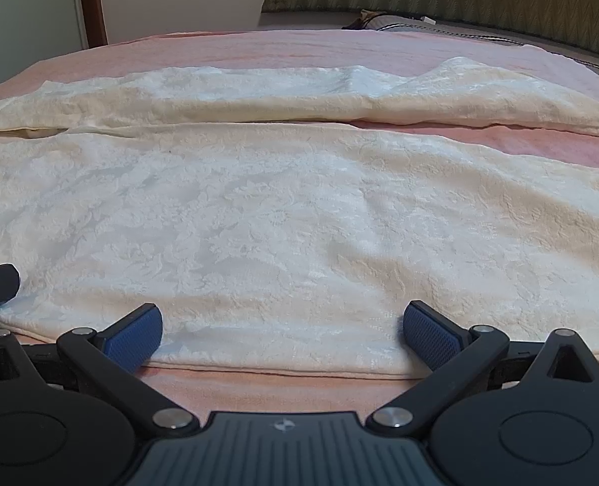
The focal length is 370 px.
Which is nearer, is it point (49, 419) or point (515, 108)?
point (49, 419)

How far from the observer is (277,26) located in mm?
1289

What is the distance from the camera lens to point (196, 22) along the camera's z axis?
1.28 m

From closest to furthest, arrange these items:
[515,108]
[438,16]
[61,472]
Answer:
[61,472] → [515,108] → [438,16]

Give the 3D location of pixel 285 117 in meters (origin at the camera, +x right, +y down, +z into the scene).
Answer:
(-0.010, -0.091, 0.262)

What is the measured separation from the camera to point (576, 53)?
3.824ft

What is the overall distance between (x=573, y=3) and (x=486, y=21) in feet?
1.55

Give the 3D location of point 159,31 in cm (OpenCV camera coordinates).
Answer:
(-58.3, -87.9, 130.7)

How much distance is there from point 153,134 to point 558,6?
1.71 metres

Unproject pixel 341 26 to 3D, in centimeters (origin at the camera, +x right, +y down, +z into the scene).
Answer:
(16.6, -82.9, 126.9)

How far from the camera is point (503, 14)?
1.14 metres

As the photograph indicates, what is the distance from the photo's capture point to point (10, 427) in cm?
4.1

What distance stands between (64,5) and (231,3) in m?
0.68

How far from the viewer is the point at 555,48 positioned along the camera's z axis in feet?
3.82

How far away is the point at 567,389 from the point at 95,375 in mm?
90

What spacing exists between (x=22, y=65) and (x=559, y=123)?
1384 mm

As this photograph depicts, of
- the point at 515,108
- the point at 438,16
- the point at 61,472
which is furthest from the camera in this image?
the point at 438,16

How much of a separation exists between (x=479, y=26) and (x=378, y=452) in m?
1.62

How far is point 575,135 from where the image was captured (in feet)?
0.88

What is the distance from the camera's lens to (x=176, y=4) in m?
1.23

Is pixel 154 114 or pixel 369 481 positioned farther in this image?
pixel 154 114

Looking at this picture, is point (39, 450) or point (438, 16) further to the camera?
point (438, 16)

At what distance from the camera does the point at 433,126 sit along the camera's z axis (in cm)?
26.8
